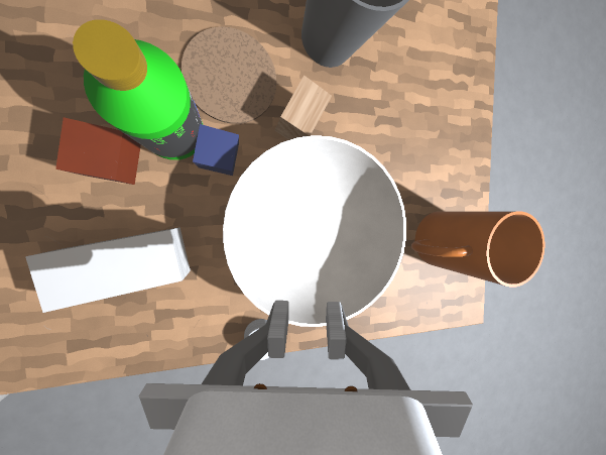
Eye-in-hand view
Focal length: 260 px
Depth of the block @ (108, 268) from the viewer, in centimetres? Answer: Somewhere near 23.1 centimetres.
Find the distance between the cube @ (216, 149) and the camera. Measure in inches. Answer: About 9.9 inches.
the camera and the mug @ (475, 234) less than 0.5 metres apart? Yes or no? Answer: Yes.
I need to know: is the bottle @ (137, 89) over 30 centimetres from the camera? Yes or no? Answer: No.
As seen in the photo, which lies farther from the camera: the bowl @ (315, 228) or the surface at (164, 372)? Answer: The surface at (164, 372) is deeper.
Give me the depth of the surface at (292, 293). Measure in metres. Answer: Depth: 0.289 metres.
